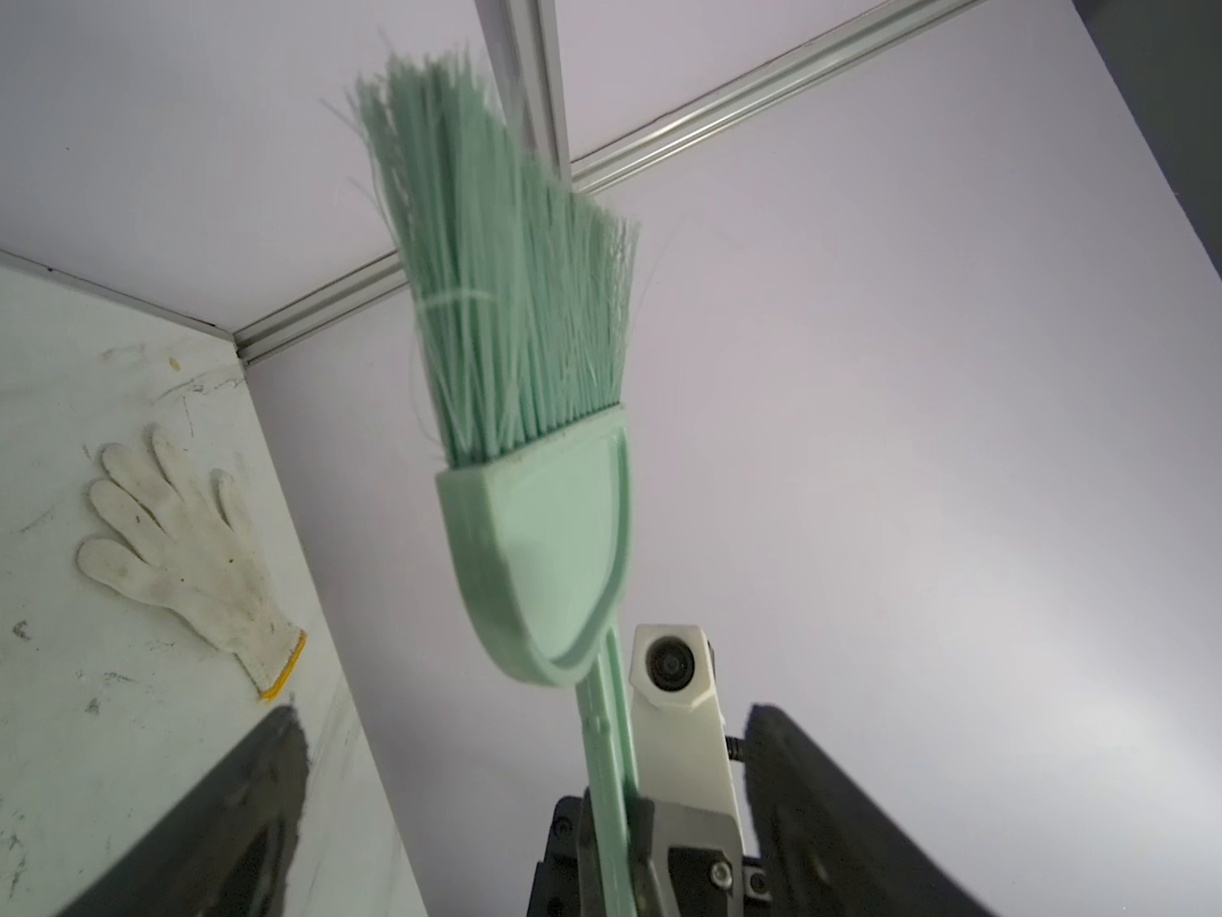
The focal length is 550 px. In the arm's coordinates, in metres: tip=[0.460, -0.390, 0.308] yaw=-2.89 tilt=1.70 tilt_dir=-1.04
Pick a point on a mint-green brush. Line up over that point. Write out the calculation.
Mint-green brush: at (516, 255)
Where the gripper would land: left of the image
Gap right in the image ≈ -0.072 m, ignoring height (the point only appears right of the landing spot because of the viewpoint)
Gap up in the image ≈ 0.022 m
Image right, in the arm's axes = (cos(yaw), sin(yaw)) = (cos(-2.89), sin(-2.89)) = (-0.969, -0.249)
Image up, in the arm's axes = (-sin(yaw), cos(yaw)) = (0.249, -0.969)
Move = gap right · image right + gap up · image up = -0.072 · (-0.969, -0.249) + 0.022 · (0.249, -0.969) = (0.075, -0.003) m
Target = tip + move = (0.460, -0.390) + (0.075, -0.003) = (0.535, -0.393) m
Length of the move = √(0.075² + (-0.003)²) = 0.075 m
Lined up to begin with (within 0.02 m)? 0.075 ≥ 0.02, so no
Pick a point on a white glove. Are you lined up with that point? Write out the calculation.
White glove: at (196, 571)
Where the gripper would land: left of the image
Gap right in the image ≈ -0.018 m, ignoring height (the point only appears right of the landing spot because of the viewpoint)
Gap up in the image ≈ 0.310 m
Image right, in the arm's axes = (cos(yaw), sin(yaw)) = (cos(-2.89), sin(-2.89)) = (-0.969, -0.249)
Image up, in the arm's axes = (-sin(yaw), cos(yaw)) = (0.249, -0.969)
Move = gap right · image right + gap up · image up = -0.018 · (-0.969, -0.249) + 0.310 · (0.249, -0.969) = (0.095, -0.296) m
Target = tip + move = (0.460, -0.390) + (0.095, -0.296) = (0.555, -0.686) m
Length of the move = √(0.095² + (-0.296)²) = 0.311 m
Lined up (within 0.02 m)? 0.311 ≥ 0.02, so no
